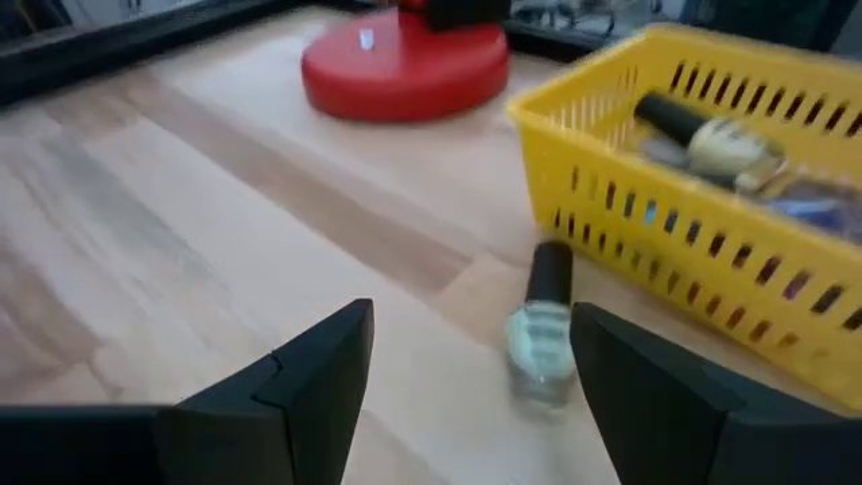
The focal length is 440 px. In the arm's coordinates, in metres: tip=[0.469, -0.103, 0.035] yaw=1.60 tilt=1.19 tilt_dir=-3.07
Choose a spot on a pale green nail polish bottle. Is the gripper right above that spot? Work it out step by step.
Pale green nail polish bottle: pixel (542, 334)
Going straight down, the gripper lands at: (479, 412)
Offset right in the image ≈ 0.023 m
Offset up in the image ≈ 0.018 m
Image right, in the arm's axes = (cos(yaw), sin(yaw)) = (cos(1.60), sin(1.60)) = (-0.029, 1.000)
Image up, in the arm's axes = (-sin(yaw), cos(yaw)) = (-1.000, -0.029)
Move = offset right × image right + offset up × image up = 0.023 × (-0.029, 1.000) + 0.018 × (-1.000, -0.029) = (-0.019, 0.022) m
Goal = tip + move = (0.469, -0.103) + (-0.019, 0.022) = (0.450, -0.081) m
Length of the move = √((-0.019)² + 0.022²) = 0.029 m
Lined up (within 0.02 m)? 0.029 ≥ 0.02, so no
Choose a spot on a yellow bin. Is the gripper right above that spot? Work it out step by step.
Yellow bin: pixel (754, 270)
Going straight down, the gripper lands at: (479, 412)
Offset right in the image ≈ 0.080 m
Offset up in the image ≈ 0.018 m
Image right, in the arm's axes = (cos(yaw), sin(yaw)) = (cos(1.60), sin(1.60)) = (-0.029, 1.000)
Image up, in the arm's axes = (-sin(yaw), cos(yaw)) = (-1.000, -0.029)
Move = offset right × image right + offset up × image up = 0.080 × (-0.029, 1.000) + 0.018 × (-1.000, -0.029) = (-0.020, 0.079) m
Goal = tip + move = (0.469, -0.103) + (-0.020, 0.079) = (0.449, -0.024) m
Length of the move = √((-0.020)² + 0.079²) = 0.081 m
Lined up (within 0.02 m)? 0.081 ≥ 0.02, so no
